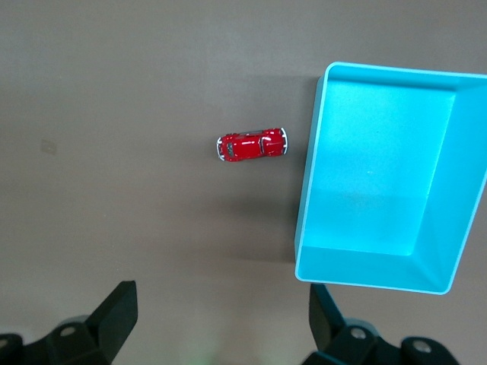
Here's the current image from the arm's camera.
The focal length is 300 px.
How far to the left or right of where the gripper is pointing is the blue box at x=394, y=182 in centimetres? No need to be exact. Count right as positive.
28
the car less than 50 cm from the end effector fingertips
yep
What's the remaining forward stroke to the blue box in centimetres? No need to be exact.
35
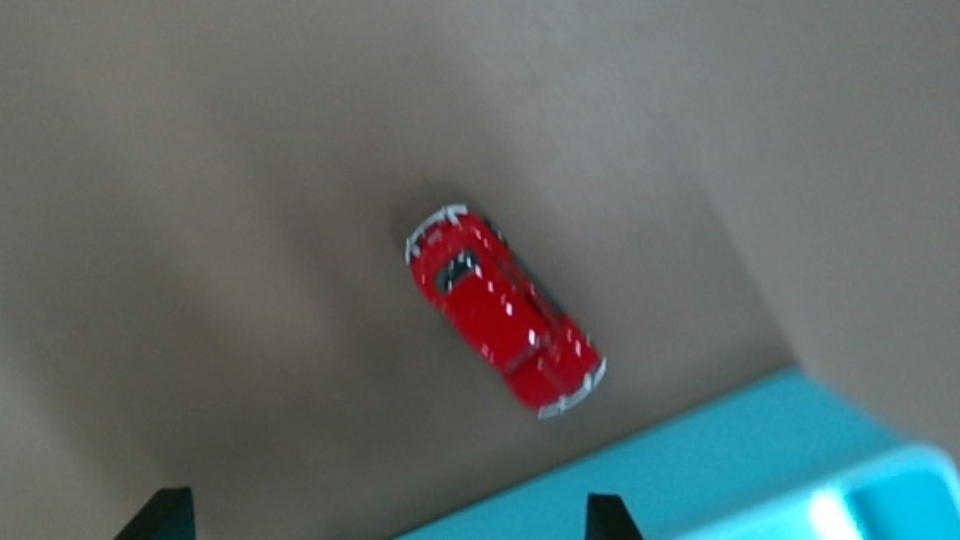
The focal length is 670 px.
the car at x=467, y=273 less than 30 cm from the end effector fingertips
yep
